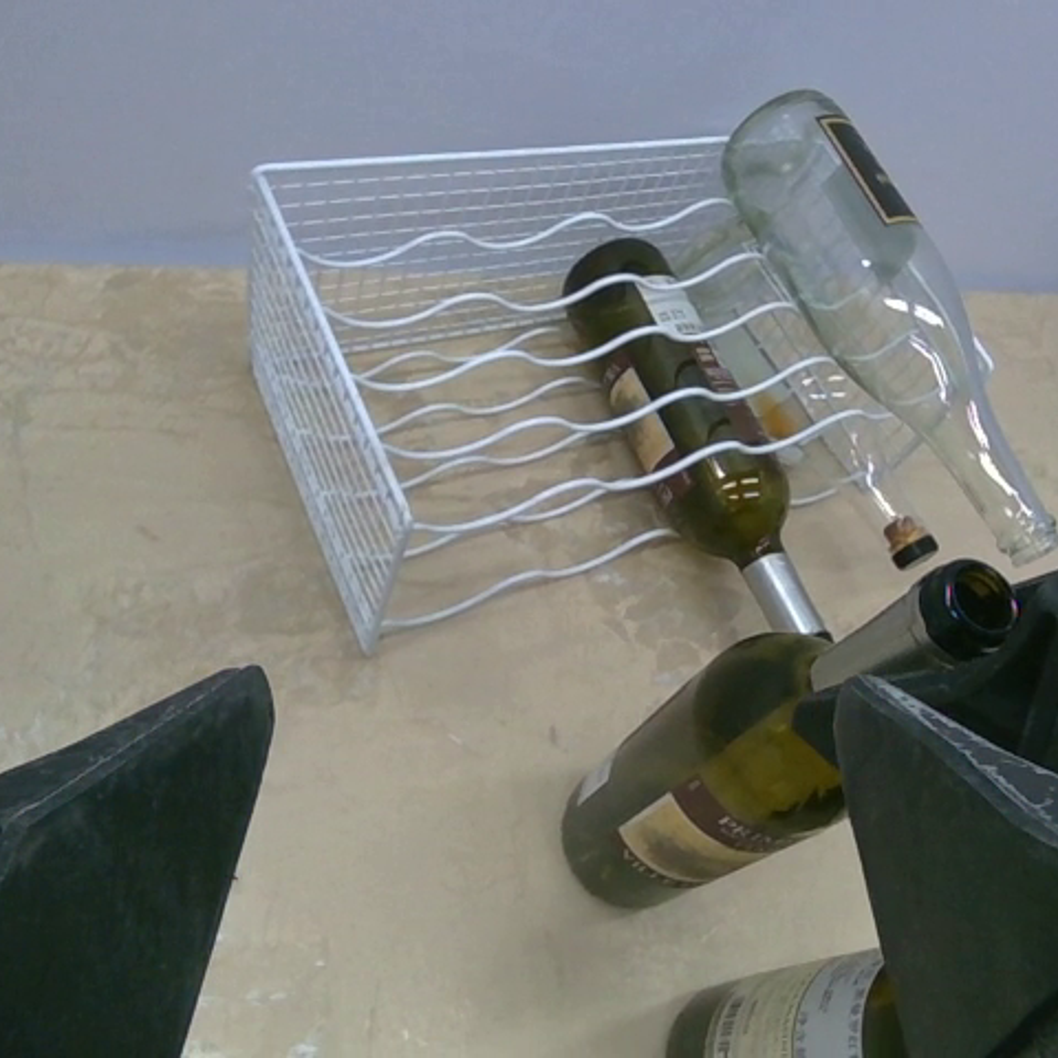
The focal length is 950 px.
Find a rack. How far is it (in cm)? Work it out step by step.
Position in the image: (446, 430)
Edge pixels: (495, 153), (629, 552)
Size in the image = √((629 − 495)² + (552 − 153)²) = 421 px
Real size ≈ 24.2 cm
Depth = focal length × real size ÷ size in the image = 950 × 24.2 ÷ 421 = 54.6 cm
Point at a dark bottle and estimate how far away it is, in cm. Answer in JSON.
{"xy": [713, 787], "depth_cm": 34.1}
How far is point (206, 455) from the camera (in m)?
0.528
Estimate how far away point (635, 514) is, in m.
0.603
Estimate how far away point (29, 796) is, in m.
0.091
